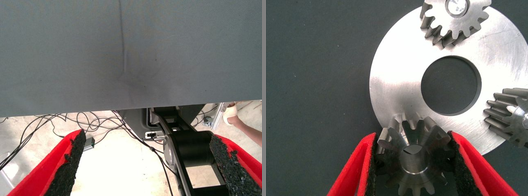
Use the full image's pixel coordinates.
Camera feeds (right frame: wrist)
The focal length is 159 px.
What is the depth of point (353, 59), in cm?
13.5
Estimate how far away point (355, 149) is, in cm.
7.9
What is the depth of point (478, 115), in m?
0.13
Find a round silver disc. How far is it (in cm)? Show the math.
Pixel: (397, 81)
Edges: (376, 50), (512, 87)
Size in the image = √((512 - 376)² + (87 - 50)²) = 141 px
Physical size ≈ 11.6 cm
Depth = focal length × physical size / size in the image = 159 × 11.6 / 141 = 13.1 cm
